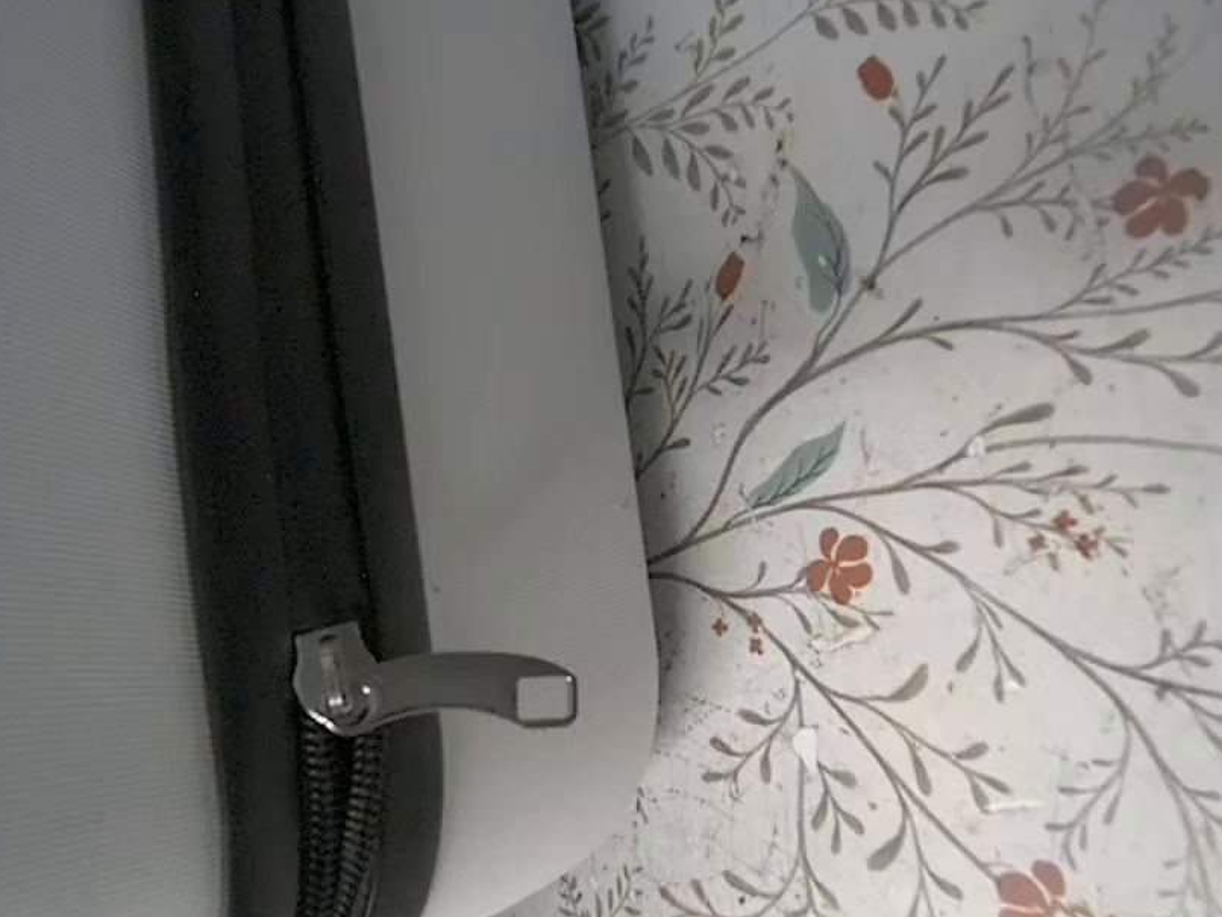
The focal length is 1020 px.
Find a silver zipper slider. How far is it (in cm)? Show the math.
Pixel: (355, 690)
Endpoints: (294, 679), (575, 679)
Size in the image = 575 - 294 = 281 px
Real size ~ 4.2 cm
Distance from the camera = focal length * real size / size in the image = 1020 * 4.2 / 281 = 15.2 cm
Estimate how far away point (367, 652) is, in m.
0.16
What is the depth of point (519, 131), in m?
0.21
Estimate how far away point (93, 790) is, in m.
0.13
